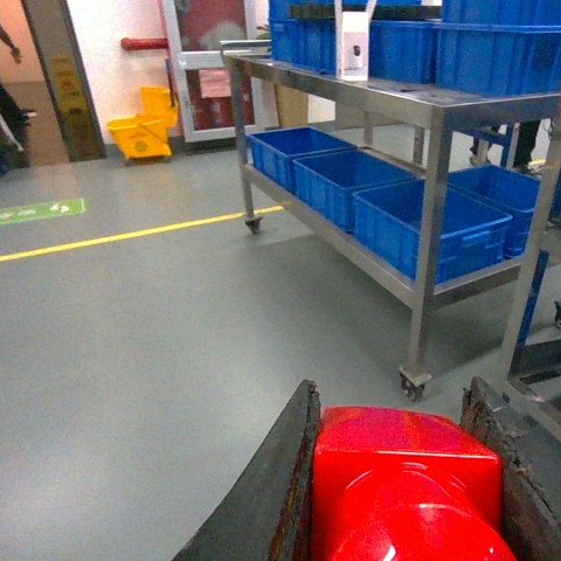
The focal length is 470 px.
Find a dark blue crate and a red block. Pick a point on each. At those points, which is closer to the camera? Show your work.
Dark blue crate: at (487, 227), depth ~ 136.0 cm
Red block: at (407, 487), depth ~ 7.5 cm
Depths: 7.5 < 136.0
Closer: red block
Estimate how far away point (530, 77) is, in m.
1.201
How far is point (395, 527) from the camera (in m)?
0.070
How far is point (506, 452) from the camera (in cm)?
7.8
